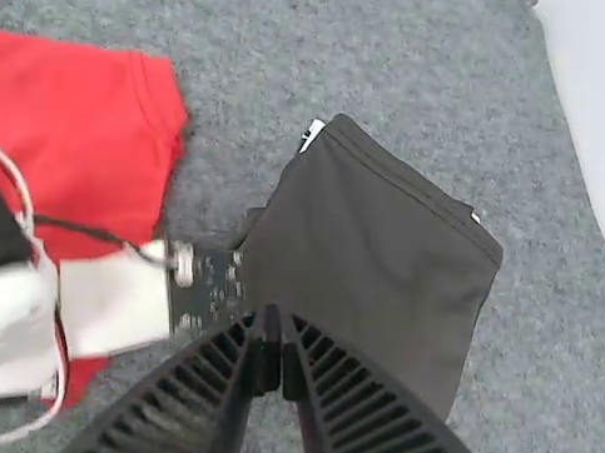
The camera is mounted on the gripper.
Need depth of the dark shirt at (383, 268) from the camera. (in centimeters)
The depth is 35.1 centimeters.

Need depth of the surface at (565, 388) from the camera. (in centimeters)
The depth is 43.9 centimeters.

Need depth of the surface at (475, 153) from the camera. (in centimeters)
The depth is 50.2 centimeters.

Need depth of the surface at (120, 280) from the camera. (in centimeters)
The depth is 20.8 centimeters.

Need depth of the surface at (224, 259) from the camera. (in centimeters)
The depth is 22.5 centimeters.

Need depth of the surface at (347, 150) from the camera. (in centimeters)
The depth is 37.0 centimeters.

